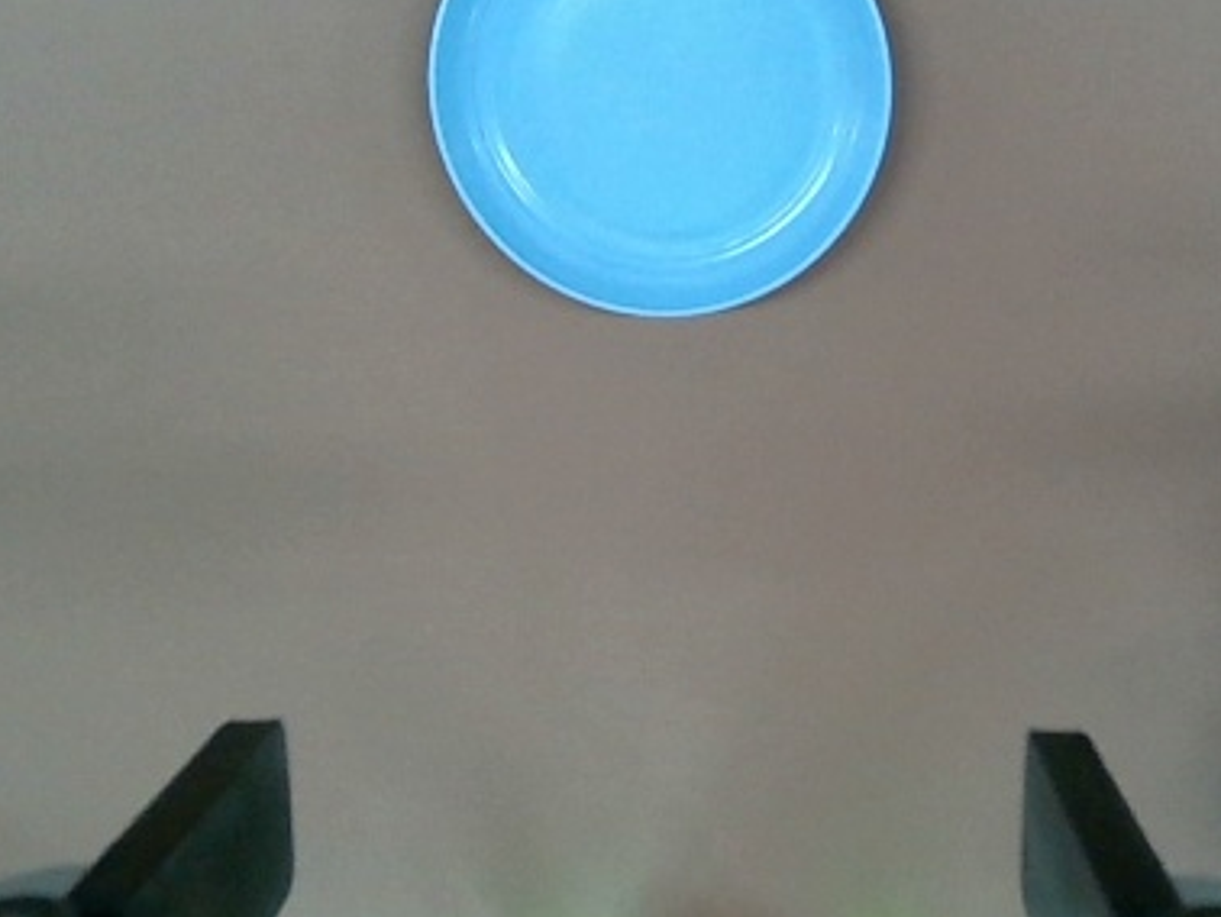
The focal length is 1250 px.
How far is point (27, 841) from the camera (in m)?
0.685
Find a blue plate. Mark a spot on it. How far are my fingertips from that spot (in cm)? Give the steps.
Where the fingertips would meet: at (668, 760), depth: about 16.4 cm
Blue plate: at (660, 75), depth: about 54.9 cm
Ahead = object depth - fingertip depth = 54.9 - 16.4 = 38.5 cm
Right of the fingertips: about -2.9 cm
Down from the fingertips: about -16.0 cm
Distance = sqrt(ahead^2 + right^2 + down^2) = sqrt(38.5^2 + (-2.9)^2 + (-16.0)^2) = 41.8 cm
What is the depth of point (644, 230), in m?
0.568
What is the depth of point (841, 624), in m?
0.631
